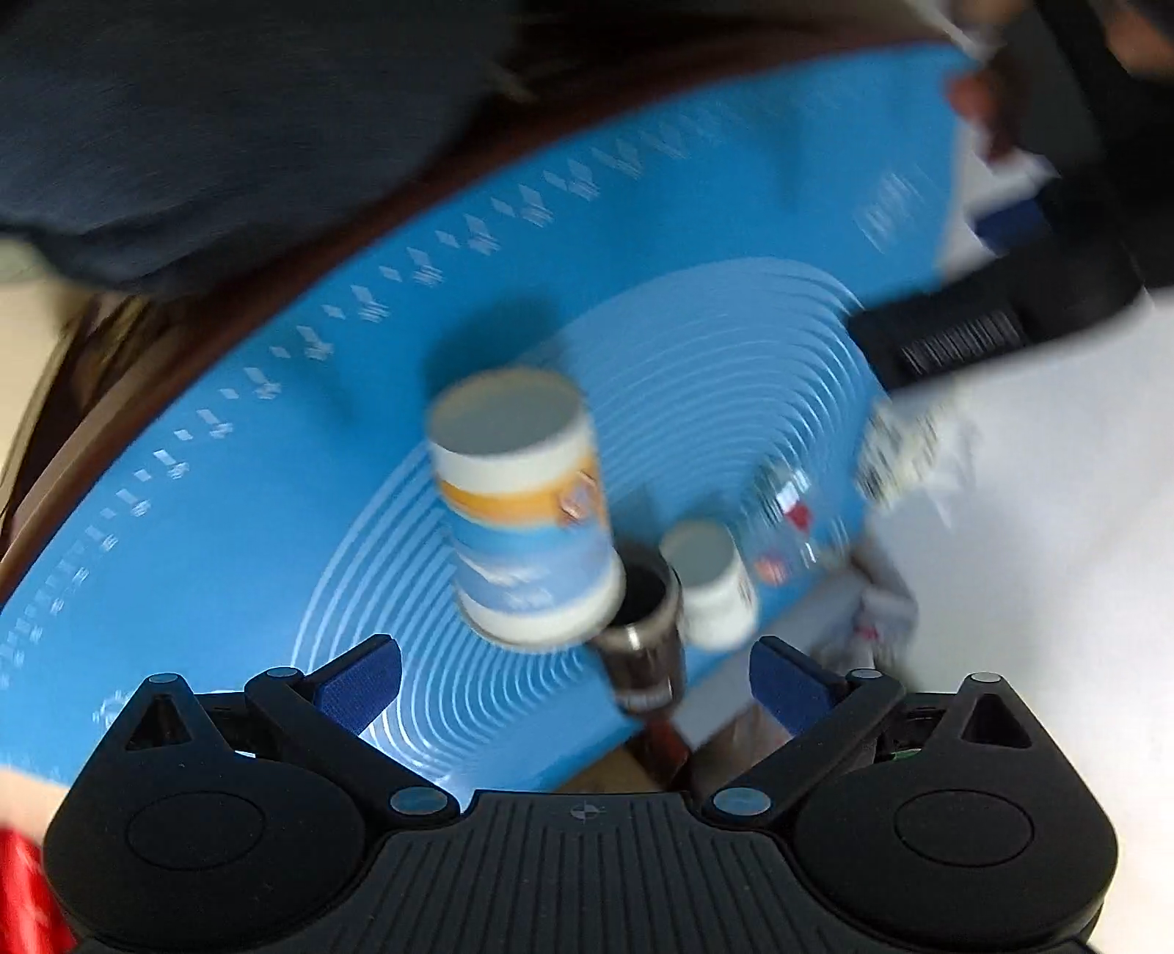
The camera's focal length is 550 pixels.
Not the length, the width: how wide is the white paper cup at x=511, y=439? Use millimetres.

About 51 mm.

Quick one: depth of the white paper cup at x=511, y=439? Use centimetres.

About 15.8 cm.

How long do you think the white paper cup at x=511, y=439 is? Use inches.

About 3.9 in.

